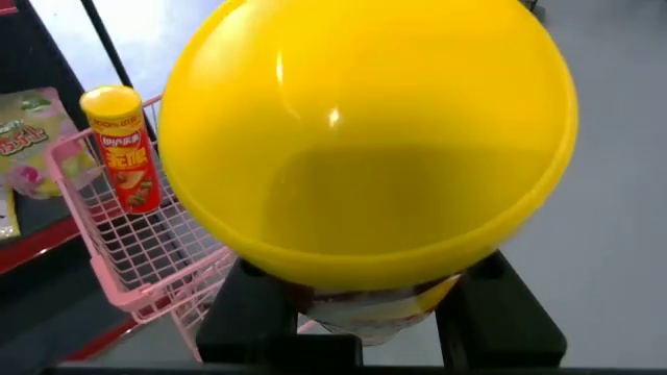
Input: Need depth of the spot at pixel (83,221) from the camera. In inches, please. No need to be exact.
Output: Roughly 18 inches.
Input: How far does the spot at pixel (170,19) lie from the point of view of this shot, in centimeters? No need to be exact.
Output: 194 centimeters, roughly.
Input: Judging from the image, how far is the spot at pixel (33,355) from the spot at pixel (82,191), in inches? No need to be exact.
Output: Looks like 20 inches.
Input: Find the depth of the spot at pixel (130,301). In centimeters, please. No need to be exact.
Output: I'd estimate 38 centimeters.
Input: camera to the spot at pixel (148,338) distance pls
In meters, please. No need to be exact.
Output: About 0.99 meters.
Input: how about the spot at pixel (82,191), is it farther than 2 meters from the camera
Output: No
